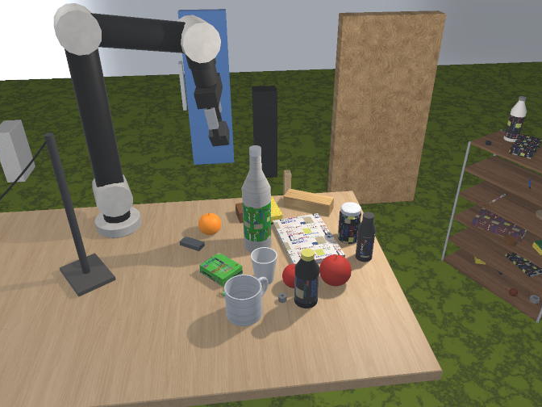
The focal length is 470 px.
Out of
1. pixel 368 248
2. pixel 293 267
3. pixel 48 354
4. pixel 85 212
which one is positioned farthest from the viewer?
pixel 85 212

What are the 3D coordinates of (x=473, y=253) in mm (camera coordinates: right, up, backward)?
(1033, -258, -2398)

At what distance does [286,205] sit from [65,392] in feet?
2.642

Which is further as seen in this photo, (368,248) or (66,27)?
(368,248)

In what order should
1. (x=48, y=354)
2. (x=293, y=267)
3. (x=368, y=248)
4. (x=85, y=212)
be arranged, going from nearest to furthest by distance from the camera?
(x=48, y=354)
(x=293, y=267)
(x=368, y=248)
(x=85, y=212)

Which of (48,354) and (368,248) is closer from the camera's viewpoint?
(48,354)

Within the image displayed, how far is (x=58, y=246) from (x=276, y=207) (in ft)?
2.070

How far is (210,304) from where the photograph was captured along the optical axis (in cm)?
113.6

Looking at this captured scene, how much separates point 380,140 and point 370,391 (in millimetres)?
1509

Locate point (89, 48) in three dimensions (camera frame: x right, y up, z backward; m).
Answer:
(-0.421, 0.360, -1.104)

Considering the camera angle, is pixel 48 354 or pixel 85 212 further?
pixel 85 212

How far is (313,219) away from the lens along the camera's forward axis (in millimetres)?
1418

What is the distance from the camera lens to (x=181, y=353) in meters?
1.014

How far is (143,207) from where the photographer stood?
4.942ft

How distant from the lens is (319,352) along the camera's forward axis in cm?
101.1

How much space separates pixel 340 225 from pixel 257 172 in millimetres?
293

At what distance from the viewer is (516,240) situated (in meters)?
2.220

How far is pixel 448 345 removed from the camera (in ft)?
6.846

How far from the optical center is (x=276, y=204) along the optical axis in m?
1.460

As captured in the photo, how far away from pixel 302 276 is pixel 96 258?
1.872 ft

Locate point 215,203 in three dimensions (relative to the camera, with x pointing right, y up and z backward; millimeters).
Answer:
(-178, 1, -1527)

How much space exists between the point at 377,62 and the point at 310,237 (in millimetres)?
1602

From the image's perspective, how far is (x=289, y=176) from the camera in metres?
2.874
